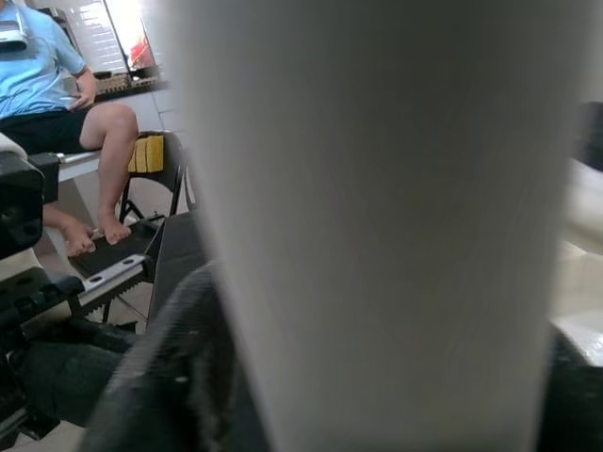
1. Check whether the distance from the camera to the spot at column 350, row 22 is below 10 centimeters.
Yes.
2. Depth of the spot at column 195, row 340 from the viewer? Tell me briefly.
It's roughly 6.7 centimeters from the lens.
3. As seen in the photo, which lies farther from the camera: the spot at column 203, row 290 or the spot at column 527, row 234? Tell me briefly.
That would be the spot at column 203, row 290.
4. Tell me if the spot at column 561, row 397 is nearer to the camera than 3.1 centimeters.
No.
5. Tell me the distance from the viewpoint to the spot at column 478, row 155. Tell me briefly.
About 4.6 centimeters from the camera.
6. What's the depth of the spot at column 370, row 240 in this frame? Tell me briefly.
That's 5.1 centimeters.
